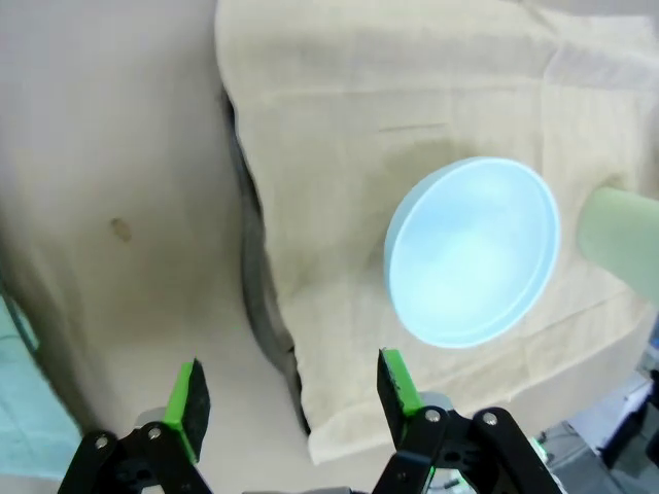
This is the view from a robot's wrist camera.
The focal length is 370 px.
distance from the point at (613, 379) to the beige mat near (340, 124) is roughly 521 millimetres
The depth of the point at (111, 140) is 185 millimetres.
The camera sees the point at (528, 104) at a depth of 216 millimetres.
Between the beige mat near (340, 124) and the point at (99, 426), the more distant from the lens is the point at (99, 426).
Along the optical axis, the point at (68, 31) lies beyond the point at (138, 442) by 63 millimetres.
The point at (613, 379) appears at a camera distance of 400 millimetres.
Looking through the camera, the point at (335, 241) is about 223 millimetres away.
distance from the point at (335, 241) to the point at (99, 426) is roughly 257 millimetres
